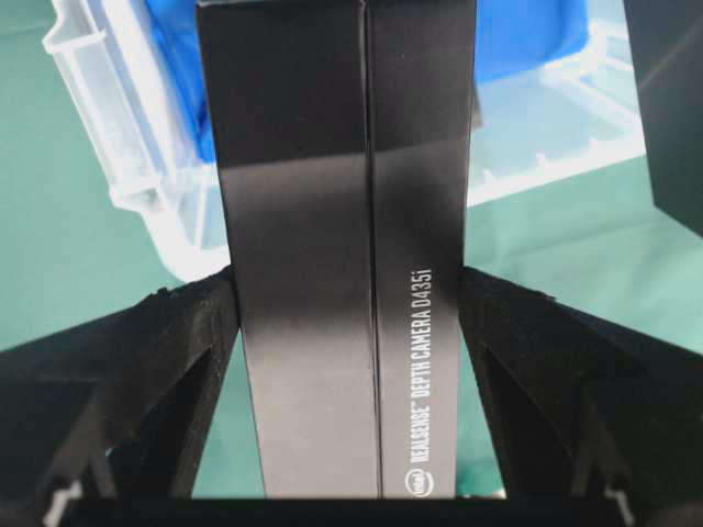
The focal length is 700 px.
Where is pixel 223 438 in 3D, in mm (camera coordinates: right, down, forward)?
(-100, 155, 601)

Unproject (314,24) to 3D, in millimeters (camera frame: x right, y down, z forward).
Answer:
(-5, -44, 130)

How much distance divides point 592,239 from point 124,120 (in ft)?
1.344

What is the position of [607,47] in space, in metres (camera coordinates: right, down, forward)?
(0.179, -0.141, 0.465)

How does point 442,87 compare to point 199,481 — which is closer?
point 442,87

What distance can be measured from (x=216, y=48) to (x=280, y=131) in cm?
2.0

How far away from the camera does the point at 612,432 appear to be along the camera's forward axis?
0.086 metres

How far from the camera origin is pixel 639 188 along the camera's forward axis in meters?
0.566

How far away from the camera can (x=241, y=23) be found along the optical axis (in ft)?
0.423

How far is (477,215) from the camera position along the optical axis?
0.551 m

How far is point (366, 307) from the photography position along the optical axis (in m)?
0.159

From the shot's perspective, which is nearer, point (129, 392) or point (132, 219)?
point (129, 392)

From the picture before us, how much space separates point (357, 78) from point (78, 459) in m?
0.085

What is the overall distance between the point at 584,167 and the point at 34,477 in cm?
33.0

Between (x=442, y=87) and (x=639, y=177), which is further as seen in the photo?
(x=639, y=177)

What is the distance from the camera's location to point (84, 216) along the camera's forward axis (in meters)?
0.494

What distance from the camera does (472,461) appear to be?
658mm

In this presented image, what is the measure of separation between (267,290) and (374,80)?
0.167 feet

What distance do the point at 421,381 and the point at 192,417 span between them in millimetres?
59

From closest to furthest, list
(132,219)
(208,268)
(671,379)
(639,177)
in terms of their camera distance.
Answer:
(671,379) < (208,268) < (132,219) < (639,177)

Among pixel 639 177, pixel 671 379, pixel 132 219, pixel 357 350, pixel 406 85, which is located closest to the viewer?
pixel 671 379

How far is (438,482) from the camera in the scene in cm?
18.1

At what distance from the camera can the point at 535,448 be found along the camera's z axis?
0.415ft
